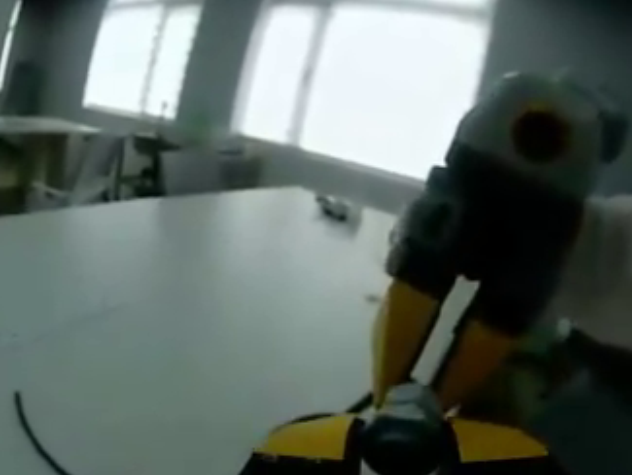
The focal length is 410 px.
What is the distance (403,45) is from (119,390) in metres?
2.455

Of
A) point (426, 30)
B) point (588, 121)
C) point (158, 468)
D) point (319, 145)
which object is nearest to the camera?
point (588, 121)

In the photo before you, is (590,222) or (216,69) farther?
(216,69)

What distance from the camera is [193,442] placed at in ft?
1.383

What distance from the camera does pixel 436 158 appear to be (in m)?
2.380

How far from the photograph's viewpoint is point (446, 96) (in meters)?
2.279

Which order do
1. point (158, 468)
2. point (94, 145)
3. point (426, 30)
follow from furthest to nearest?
point (426, 30), point (94, 145), point (158, 468)

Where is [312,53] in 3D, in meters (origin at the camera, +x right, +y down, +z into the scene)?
(-0.066, -1.245, 2.617)

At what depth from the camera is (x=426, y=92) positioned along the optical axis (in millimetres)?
2329

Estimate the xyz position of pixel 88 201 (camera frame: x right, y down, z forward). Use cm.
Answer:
(-124.9, -18.5, 198.6)

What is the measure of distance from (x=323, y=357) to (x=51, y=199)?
1777 millimetres

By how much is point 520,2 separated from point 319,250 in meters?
1.946

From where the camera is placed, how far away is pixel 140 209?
4.214ft

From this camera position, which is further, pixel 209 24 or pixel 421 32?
pixel 209 24

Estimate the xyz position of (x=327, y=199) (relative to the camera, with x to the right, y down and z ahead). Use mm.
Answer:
(50, -167, 1815)

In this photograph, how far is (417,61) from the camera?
231.9 centimetres

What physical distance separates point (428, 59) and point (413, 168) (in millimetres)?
694

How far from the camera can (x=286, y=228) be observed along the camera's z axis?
142.1cm

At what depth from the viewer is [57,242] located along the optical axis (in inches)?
34.02

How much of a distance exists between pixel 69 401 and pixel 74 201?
5.853 feet

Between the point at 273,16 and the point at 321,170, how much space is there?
122.2 centimetres

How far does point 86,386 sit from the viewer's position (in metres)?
0.459

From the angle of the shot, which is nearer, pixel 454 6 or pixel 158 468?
pixel 158 468
